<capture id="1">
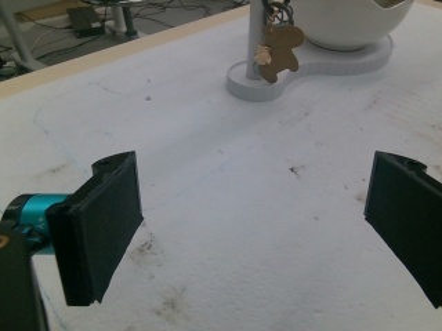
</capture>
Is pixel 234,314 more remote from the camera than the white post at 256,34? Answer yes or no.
No

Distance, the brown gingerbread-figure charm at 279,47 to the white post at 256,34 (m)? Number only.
0.031

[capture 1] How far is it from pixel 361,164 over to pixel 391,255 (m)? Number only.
0.077

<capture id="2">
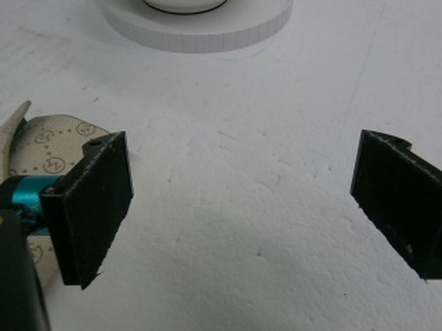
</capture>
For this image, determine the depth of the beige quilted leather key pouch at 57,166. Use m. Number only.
0.129

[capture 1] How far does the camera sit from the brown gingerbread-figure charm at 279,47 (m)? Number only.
0.248

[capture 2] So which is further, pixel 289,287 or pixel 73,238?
pixel 289,287

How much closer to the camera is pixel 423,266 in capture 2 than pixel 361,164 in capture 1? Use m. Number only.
0.154

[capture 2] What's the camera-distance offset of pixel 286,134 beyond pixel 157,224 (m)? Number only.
0.036

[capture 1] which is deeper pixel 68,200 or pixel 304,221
pixel 304,221

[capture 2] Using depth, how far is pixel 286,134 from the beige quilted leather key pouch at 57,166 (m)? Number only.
0.122

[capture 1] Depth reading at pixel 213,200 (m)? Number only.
0.203

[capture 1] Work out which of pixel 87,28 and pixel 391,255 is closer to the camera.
pixel 391,255

